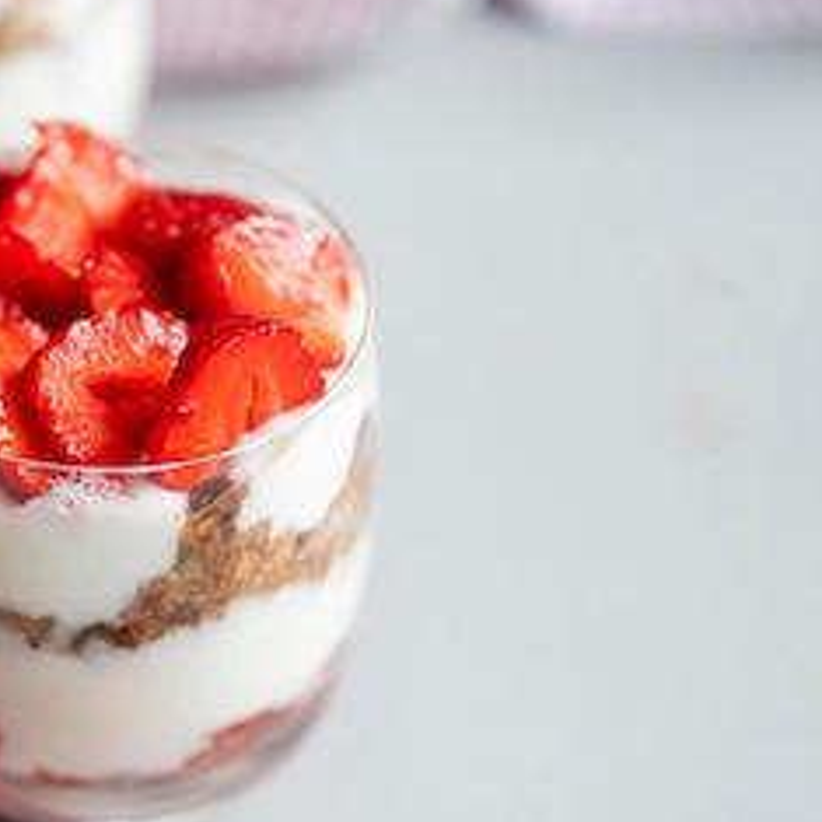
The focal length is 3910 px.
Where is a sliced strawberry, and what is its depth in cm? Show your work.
Pixel: (57, 215)
Edge pixels: (15, 295), (99, 134)
Span in pixels = √((99 − 15)² + (295 − 134)²) = 182 px
Physical span ≈ 2.6 cm
Depth = focal length × physical span / span in pixels = 3910 × 2.6 / 182 = 55.9 cm
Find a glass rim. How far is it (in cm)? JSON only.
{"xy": [134, 470], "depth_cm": 52.4}
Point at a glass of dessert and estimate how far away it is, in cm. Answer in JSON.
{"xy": [103, 473], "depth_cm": 52.5}
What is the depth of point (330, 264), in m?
0.555
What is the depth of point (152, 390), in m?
0.533
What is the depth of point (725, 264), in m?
0.680
